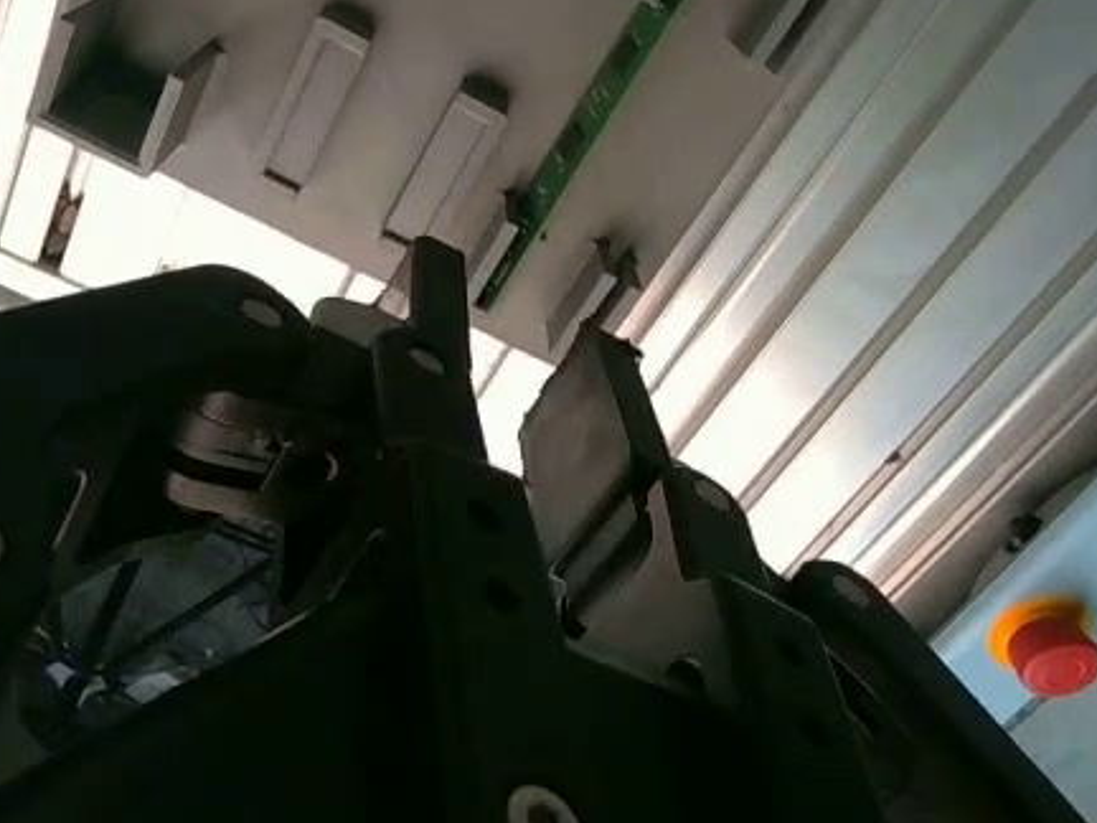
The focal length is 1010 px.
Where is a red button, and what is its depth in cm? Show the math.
Position in the image: (1052, 654)
Edge pixels: (1025, 626), (1084, 690)
Size in pixels = sqrt((1084 - 1025)^2 + (690 - 626)^2) = 87 px
Real size ≈ 3.0 cm
Distance = focal length * real size / size in pixels = 1010 * 3.0 / 87 = 34.8 cm
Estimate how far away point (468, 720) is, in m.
0.071
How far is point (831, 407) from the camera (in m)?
0.377
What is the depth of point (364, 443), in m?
0.113
